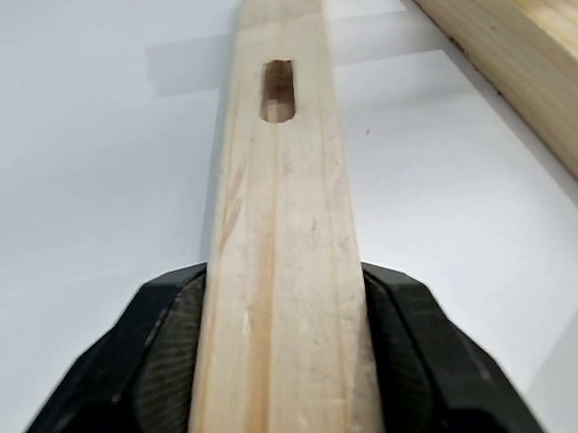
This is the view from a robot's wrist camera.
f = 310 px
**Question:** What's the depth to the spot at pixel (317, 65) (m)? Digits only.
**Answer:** 0.133

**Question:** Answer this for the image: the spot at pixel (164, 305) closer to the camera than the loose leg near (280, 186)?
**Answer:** yes

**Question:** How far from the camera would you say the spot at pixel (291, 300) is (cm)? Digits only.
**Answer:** 7.8

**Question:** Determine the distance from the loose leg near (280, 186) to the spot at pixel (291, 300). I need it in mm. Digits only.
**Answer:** 37

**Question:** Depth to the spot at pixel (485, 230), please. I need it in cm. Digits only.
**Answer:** 11.4

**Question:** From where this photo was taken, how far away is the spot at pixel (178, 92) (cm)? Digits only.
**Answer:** 15.7

